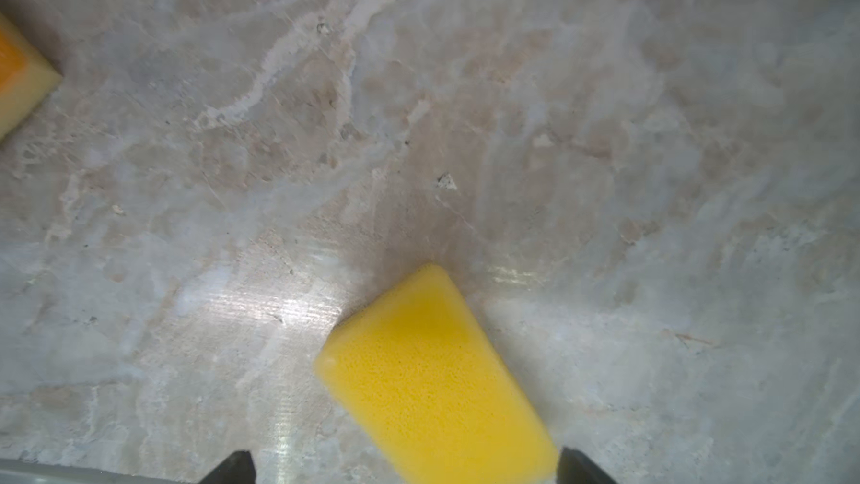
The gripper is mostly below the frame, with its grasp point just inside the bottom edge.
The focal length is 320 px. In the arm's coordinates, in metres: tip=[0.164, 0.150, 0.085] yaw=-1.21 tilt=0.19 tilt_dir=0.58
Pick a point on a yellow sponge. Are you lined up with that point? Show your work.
Yellow sponge: at (409, 365)
Spot straight below the gripper: (407, 372)
Error right in the picture: about 0.001 m
Error up in the picture: about 0.004 m
Picture right, in the arm's axes = (cos(yaw), sin(yaw)) = (cos(-1.21), sin(-1.21)) = (0.353, -0.936)
Picture up, in the arm's axes = (-sin(yaw), cos(yaw)) = (0.936, 0.353)
Move = error right * picture right + error up * picture up = 0.001 * (0.353, -0.936) + 0.004 * (0.936, 0.353) = (0.004, 0.000) m
New position = tip + move = (0.164, 0.150) + (0.004, 0.000) = (0.168, 0.150) m
Distance to move = sqrt(0.004^2 + 0.000^2) = 0.004 m
Lined up (within 0.02 m)? 0.004 < 0.02, so yes
